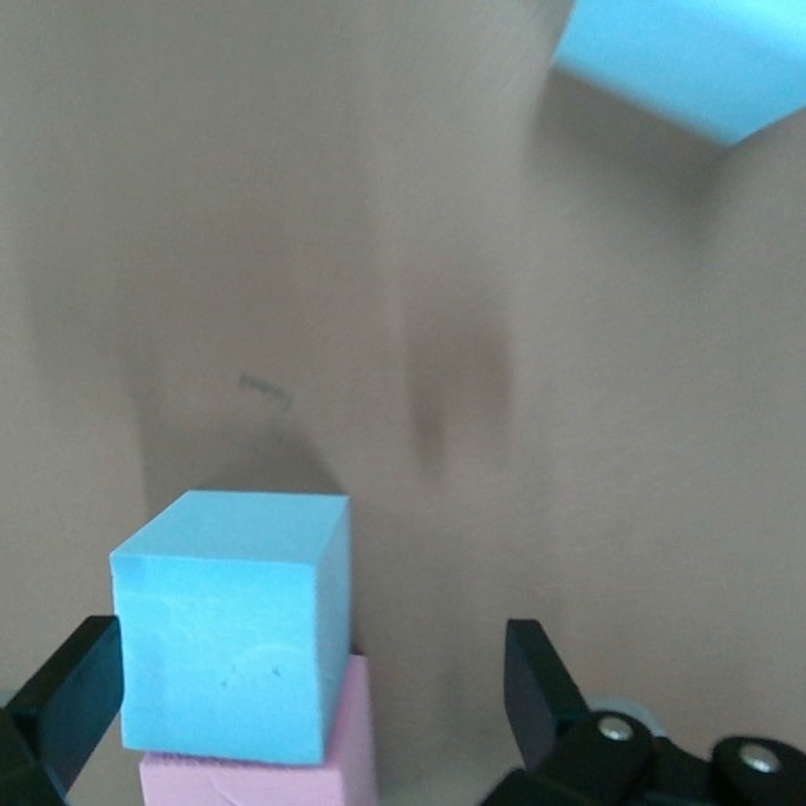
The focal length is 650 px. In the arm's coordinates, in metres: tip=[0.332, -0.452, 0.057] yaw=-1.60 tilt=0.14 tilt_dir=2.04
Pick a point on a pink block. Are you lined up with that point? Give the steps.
Pink block: at (267, 781)
Spot straight below the gripper: (320, 635)
Error right in the picture: about -0.017 m
Error up in the picture: about -0.045 m
Picture right, in the arm's axes = (cos(yaw), sin(yaw)) = (cos(-1.60), sin(-1.60)) = (-0.029, -1.000)
Picture up, in the arm's axes = (-sin(yaw), cos(yaw)) = (1.000, -0.029)
Move = error right * picture right + error up * picture up = -0.017 * (-0.029, -1.000) + (-0.045) * (1.000, -0.029) = (-0.045, 0.018) m
New position = tip + move = (0.332, -0.452) + (-0.045, 0.018) = (0.287, -0.434) m
Distance to move = sqrt((-0.045)^2 + 0.018^2) = 0.048 m
Lined up (within 0.02 m)? 0.048 >= 0.02, so no
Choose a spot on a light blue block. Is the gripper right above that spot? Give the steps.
Light blue block: at (242, 647)
Spot straight below the gripper: (320, 635)
Error right in the picture: about -0.022 m
Error up in the picture: about -0.004 m
Picture right, in the arm's axes = (cos(yaw), sin(yaw)) = (cos(-1.60), sin(-1.60)) = (-0.029, -1.000)
Picture up, in the arm's axes = (-sin(yaw), cos(yaw)) = (1.000, -0.029)
Move = error right * picture right + error up * picture up = -0.022 * (-0.029, -1.000) + (-0.004) * (1.000, -0.029) = (-0.003, 0.022) m
New position = tip + move = (0.332, -0.452) + (-0.003, 0.022) = (0.329, -0.430) m
Distance to move = sqrt((-0.003)^2 + 0.022^2) = 0.022 m
Lined up (within 0.02 m)? 0.022 >= 0.02, so no
